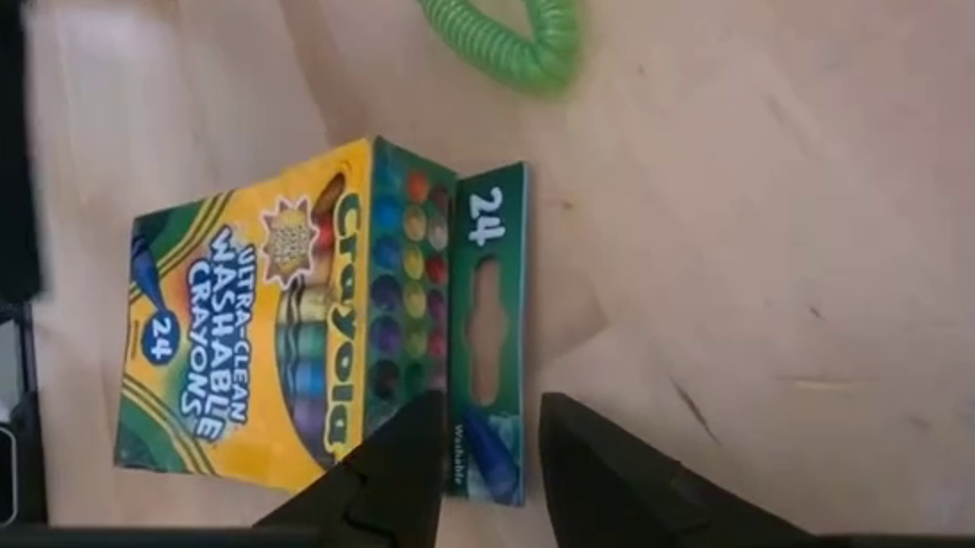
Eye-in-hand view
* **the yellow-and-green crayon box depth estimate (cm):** 11.9
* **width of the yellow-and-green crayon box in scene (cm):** 6.6
